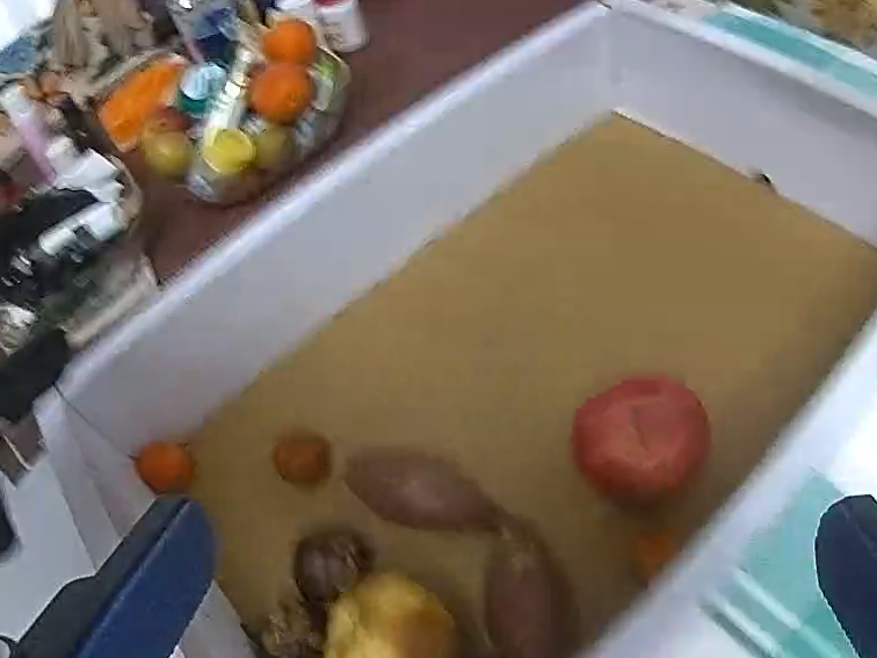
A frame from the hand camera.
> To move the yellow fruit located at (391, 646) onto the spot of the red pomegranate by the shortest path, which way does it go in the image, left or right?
Right
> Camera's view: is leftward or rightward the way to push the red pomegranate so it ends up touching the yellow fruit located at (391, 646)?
Leftward
